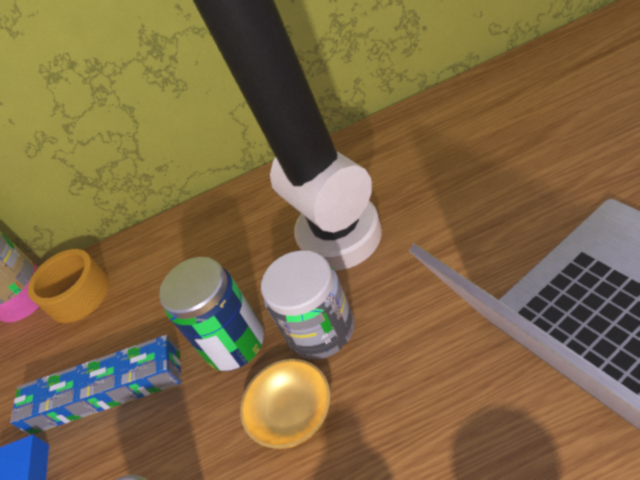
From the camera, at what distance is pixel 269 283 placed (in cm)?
58.0

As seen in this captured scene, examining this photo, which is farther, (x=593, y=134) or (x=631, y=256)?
(x=593, y=134)

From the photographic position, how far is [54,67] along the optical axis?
0.691m

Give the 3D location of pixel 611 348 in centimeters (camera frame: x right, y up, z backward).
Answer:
(27.7, -10.3, -53.1)

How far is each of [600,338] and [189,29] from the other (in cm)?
59.8

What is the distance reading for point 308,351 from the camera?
23.93 inches

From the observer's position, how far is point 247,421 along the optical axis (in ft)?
1.883

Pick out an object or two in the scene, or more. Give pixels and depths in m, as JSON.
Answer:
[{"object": "jar", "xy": [308, 304], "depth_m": 0.552}, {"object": "box", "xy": [97, 385], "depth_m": 0.637}]

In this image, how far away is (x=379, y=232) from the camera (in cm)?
70.6

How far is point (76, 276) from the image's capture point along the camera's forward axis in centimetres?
82.5

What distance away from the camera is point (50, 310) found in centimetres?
74.9

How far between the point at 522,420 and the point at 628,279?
7.39 inches

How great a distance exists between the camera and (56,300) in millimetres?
734

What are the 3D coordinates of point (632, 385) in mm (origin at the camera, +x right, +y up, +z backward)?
(282, -131, -504)

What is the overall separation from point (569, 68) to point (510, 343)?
0.480 metres

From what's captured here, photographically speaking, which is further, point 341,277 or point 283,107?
point 341,277

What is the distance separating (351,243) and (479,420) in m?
0.249
